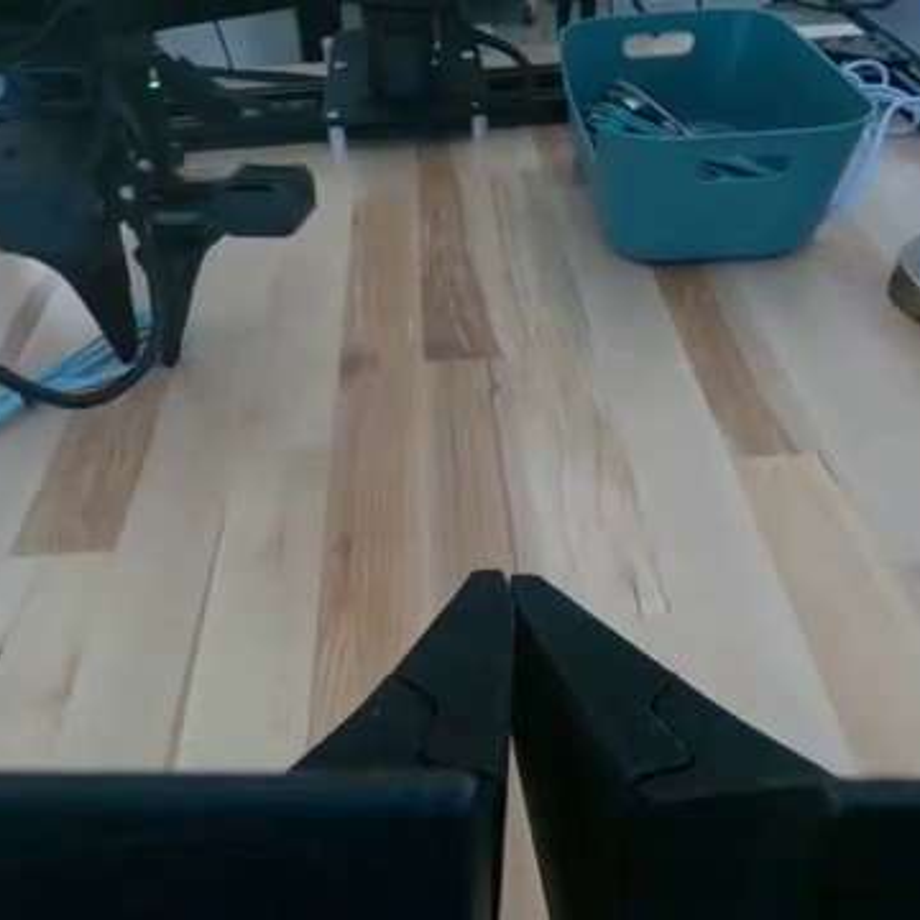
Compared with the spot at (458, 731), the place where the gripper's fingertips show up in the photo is higher.
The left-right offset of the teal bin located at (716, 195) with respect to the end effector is 0.139 m right.
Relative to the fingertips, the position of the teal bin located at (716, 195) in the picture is higher.
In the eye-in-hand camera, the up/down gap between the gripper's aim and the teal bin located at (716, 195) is 0.036 m up.
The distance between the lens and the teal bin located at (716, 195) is 0.437 m.
